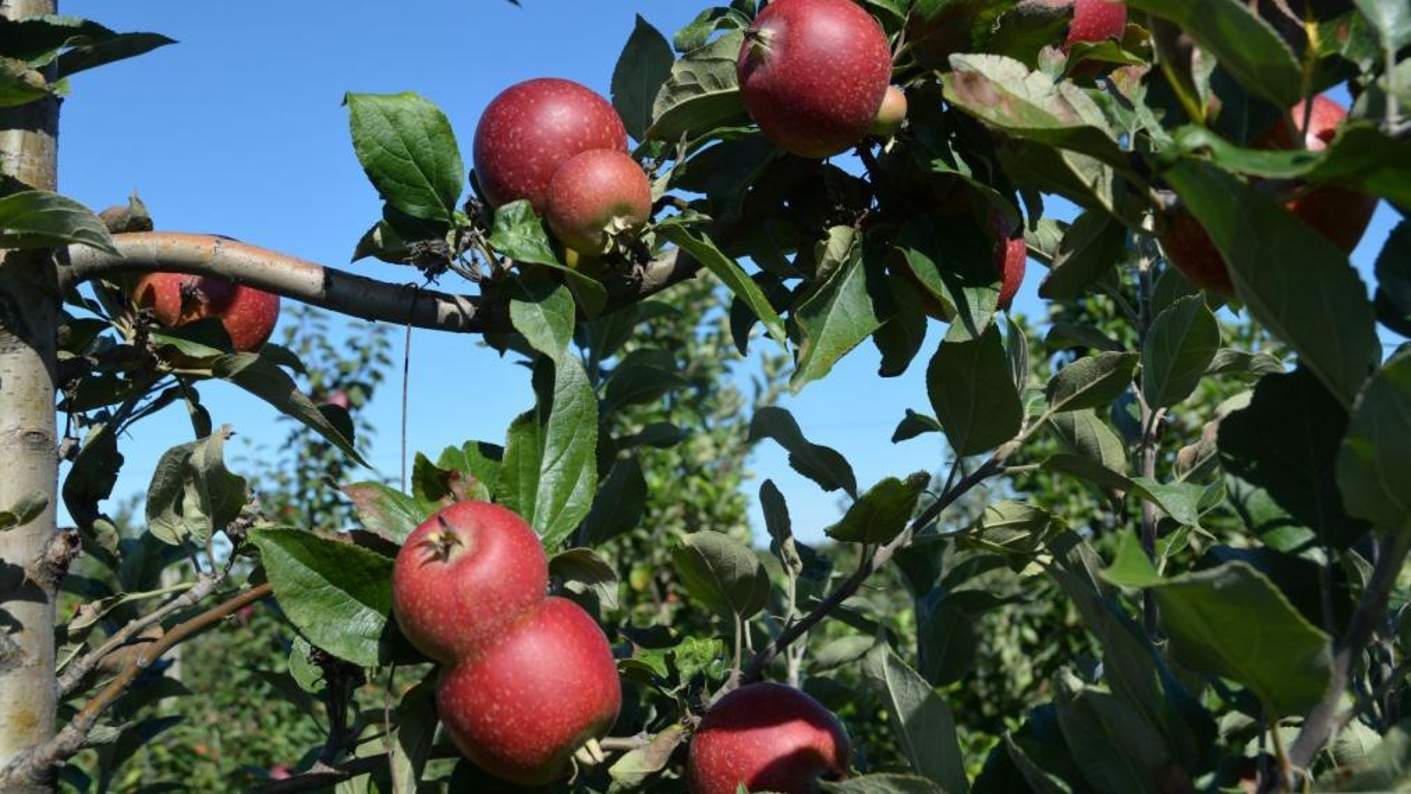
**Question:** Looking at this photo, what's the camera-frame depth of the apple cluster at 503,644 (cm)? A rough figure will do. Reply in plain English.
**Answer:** The estimated depth of the apple cluster at 503,644 from the camera is 75 centimetres.

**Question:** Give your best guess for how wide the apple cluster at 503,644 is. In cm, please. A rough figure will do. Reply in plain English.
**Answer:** A grasp on the apple cluster at 503,644 requires a jaw opening of about 7 centimetres.

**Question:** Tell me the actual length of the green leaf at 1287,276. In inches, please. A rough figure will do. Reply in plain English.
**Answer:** The physical length of the green leaf at 1287,276 comes to roughly 4 inches.

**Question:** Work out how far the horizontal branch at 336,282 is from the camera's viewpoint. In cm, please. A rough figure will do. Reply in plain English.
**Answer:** Relative to the camera, the horizontal branch at 336,282 sits at a depth of 87 centimetres.

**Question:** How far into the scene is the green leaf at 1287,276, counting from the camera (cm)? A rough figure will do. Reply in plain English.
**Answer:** Relative to the camera, the green leaf at 1287,276 sits at a depth of 61 centimetres.

